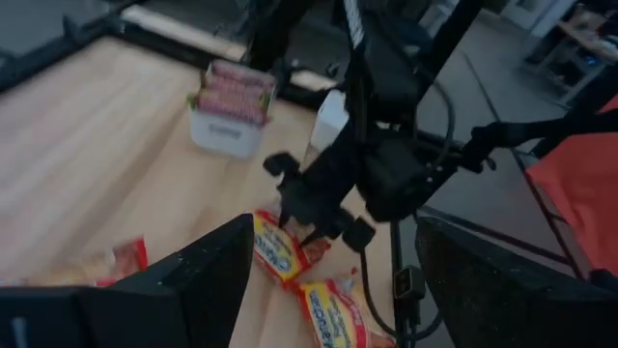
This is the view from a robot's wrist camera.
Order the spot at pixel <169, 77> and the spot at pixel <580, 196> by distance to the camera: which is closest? spot at pixel <169, 77>
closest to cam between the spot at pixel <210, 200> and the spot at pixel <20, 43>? spot at pixel <210, 200>
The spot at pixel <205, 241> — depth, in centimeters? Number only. 8.2
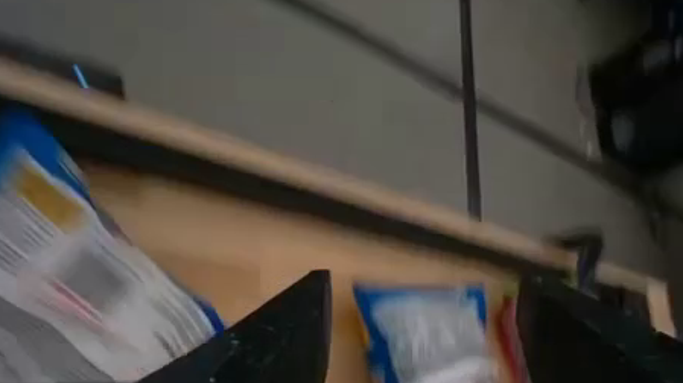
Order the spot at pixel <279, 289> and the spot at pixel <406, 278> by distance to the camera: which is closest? spot at pixel <279, 289>
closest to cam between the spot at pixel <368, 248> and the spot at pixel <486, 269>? spot at pixel <368, 248>
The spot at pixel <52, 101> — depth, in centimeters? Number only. 25.7
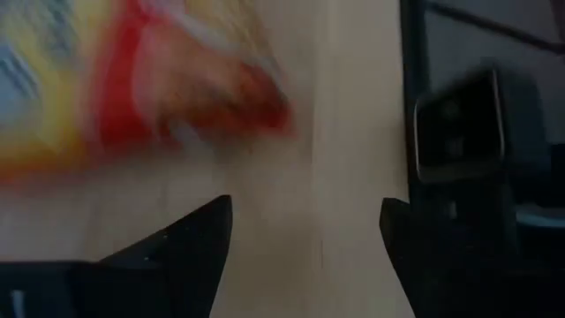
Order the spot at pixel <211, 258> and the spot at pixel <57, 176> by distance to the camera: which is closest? spot at pixel <211, 258>
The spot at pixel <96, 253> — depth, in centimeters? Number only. 11.2
